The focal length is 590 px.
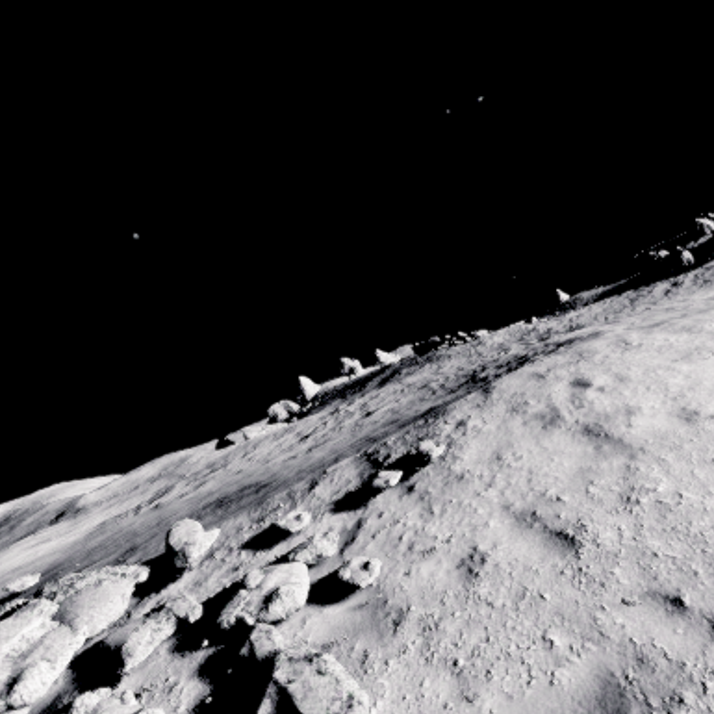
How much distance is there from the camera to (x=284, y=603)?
22.7 ft

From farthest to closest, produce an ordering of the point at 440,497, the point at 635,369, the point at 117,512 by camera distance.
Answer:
the point at 117,512, the point at 635,369, the point at 440,497

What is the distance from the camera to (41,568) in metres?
16.7

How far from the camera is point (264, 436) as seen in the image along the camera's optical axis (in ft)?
104

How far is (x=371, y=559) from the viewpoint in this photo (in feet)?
23.8

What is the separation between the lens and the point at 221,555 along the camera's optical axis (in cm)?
908

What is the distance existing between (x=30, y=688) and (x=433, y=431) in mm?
7176

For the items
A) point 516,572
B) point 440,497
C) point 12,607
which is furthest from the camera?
point 12,607

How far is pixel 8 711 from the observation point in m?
6.66

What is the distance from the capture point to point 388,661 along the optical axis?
19.5 feet

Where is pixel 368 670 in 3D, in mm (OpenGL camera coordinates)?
(87, -2977, -5908)

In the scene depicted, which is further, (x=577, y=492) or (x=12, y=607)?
(x=12, y=607)

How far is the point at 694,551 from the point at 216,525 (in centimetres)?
719

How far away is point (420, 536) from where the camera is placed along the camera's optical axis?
788cm

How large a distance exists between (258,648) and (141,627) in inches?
73.5

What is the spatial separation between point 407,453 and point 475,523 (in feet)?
9.75

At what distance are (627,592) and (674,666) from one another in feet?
2.98

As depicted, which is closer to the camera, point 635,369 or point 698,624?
point 698,624

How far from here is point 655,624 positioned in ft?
17.5

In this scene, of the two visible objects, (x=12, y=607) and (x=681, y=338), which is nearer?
(x=12, y=607)

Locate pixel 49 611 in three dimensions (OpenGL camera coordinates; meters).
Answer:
(-4.16, -3.41, -8.05)

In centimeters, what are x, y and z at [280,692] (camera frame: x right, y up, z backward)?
(-70, -299, -551)

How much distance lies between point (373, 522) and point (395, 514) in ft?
1.09
